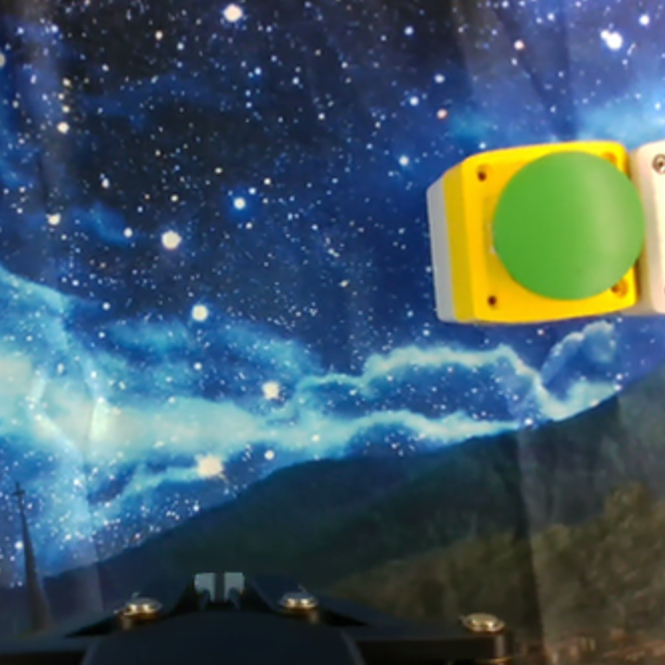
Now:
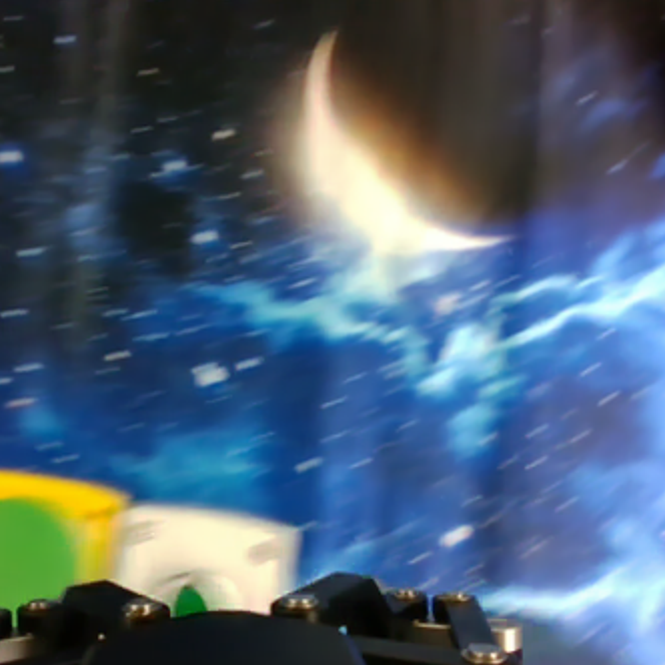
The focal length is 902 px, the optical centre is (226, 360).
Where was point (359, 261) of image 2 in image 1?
out of view
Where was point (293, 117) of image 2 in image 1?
out of view
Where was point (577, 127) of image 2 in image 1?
out of view
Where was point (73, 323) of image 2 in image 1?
[471, 24]
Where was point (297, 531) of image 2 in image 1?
out of view
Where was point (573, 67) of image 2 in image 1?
out of view
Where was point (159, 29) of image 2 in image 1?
out of view
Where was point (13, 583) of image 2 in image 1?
[571, 231]
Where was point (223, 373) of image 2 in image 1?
[627, 34]
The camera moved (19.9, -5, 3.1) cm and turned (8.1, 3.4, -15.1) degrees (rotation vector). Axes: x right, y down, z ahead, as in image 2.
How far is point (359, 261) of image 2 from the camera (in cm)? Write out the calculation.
Match in image 1: out of view, so can't triangulate
Depth by eye: about 45.5 cm
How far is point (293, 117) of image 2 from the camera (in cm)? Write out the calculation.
Match in image 1: out of view, so can't triangulate
Depth by eye: about 46.0 cm
